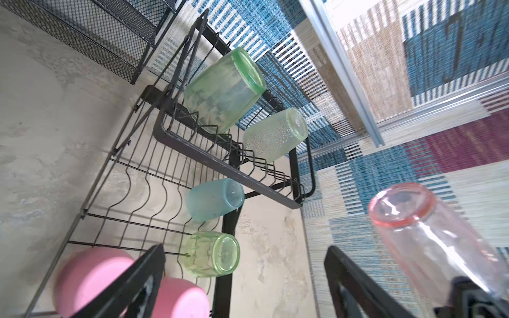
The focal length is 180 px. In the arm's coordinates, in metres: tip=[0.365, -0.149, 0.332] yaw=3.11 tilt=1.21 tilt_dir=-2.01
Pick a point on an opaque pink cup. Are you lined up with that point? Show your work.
Opaque pink cup: pixel (92, 269)
Where the gripper would land if lowered vertically: (120, 267)
Offset right in the picture ≈ -0.025 m
Offset up in the picture ≈ -0.003 m
Picture right, in the arm's axes = (cos(yaw), sin(yaw)) = (cos(3.11), sin(3.11)) = (-1.000, 0.032)
Picture up, in the arm's axes = (-sin(yaw), cos(yaw)) = (-0.032, -1.000)
Move = offset right × picture right + offset up × picture up = -0.025 × (-1.000, 0.032) + (-0.003) × (-0.032, -1.000) = (0.025, 0.002) m
New position = tip + move = (0.365, -0.149) + (0.025, 0.002) = (0.390, -0.147) m
Distance to move = √(0.025² + 0.002²) = 0.025 m
Lined up (within 0.02 m)? 0.025 ≥ 0.02, so no
